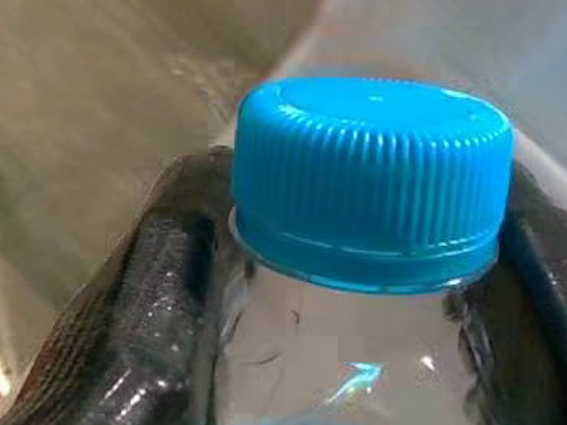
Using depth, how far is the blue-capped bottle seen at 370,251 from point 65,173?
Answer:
48.2 centimetres
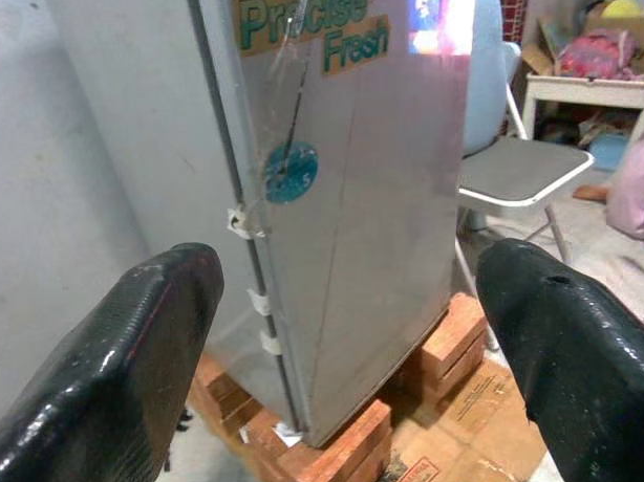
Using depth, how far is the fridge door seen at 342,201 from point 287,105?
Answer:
15.4 centimetres
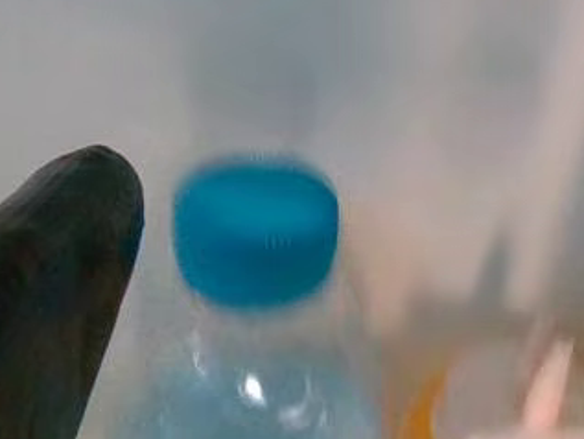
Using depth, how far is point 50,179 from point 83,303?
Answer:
1.8 centimetres
